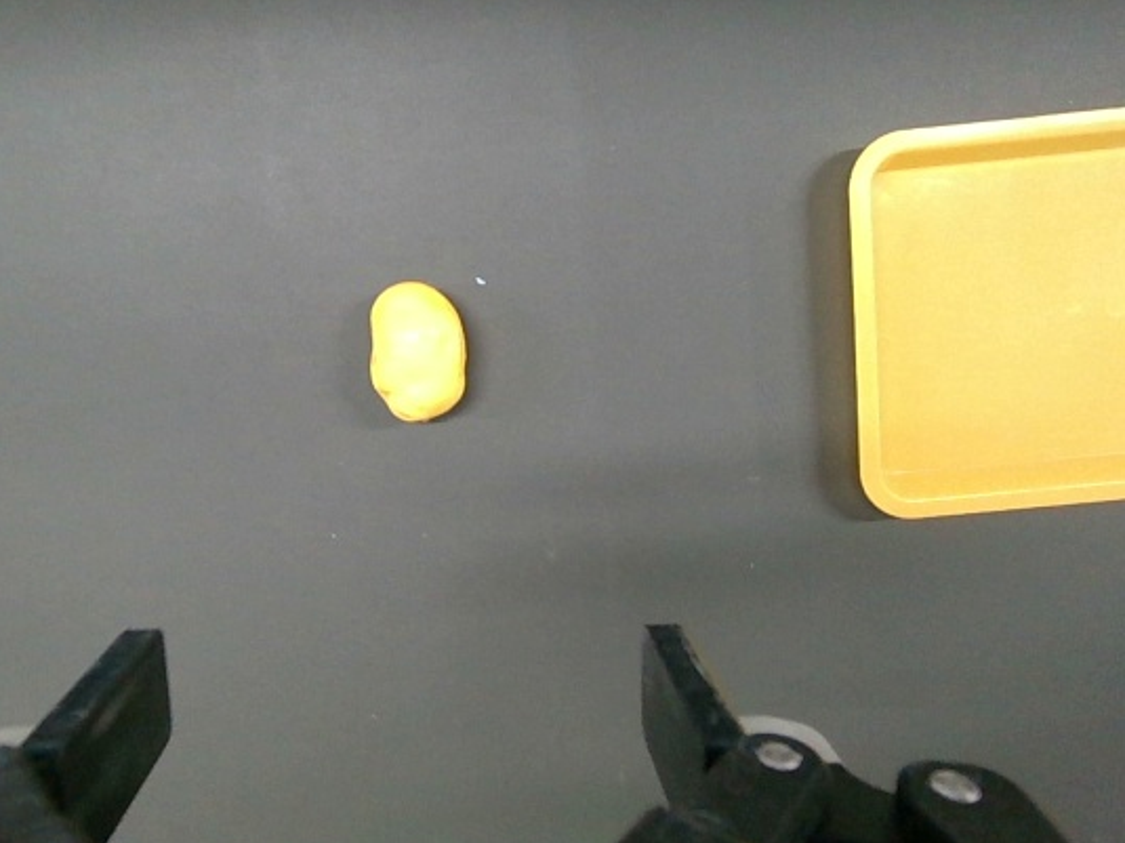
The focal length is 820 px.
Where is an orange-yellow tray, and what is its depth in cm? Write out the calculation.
Location: (987, 228)
Edge pixels: (985, 125), (1000, 509)
Size in the image = sqrt((1000 - 985)**2 + (509 - 125)**2) = 384 px
Real size ~ 26.1 cm
Depth = focal length * real size / size in the image = 820 * 26.1 / 384 = 55.7 cm
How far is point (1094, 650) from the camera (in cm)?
59.8
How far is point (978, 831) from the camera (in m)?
0.09
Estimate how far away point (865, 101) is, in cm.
55.5
